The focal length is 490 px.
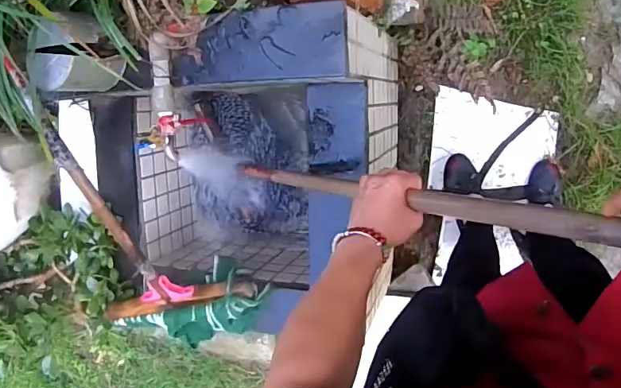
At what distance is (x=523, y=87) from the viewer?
47.61 inches

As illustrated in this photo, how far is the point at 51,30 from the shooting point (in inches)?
25.97

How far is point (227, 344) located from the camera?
1529 millimetres

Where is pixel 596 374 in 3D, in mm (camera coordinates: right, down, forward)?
(211, 130, 296)

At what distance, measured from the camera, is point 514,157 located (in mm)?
1267

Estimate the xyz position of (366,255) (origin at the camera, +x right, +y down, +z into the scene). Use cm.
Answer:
(5.9, 6.5, 51.2)

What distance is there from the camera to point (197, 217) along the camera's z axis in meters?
1.311

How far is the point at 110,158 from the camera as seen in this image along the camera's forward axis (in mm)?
1083

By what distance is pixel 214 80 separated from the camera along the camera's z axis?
0.767 m

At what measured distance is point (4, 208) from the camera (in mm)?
900

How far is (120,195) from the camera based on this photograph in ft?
3.624

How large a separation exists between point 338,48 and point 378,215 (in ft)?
0.896

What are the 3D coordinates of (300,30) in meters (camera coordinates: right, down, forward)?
(-0.012, -0.243, 0.698)
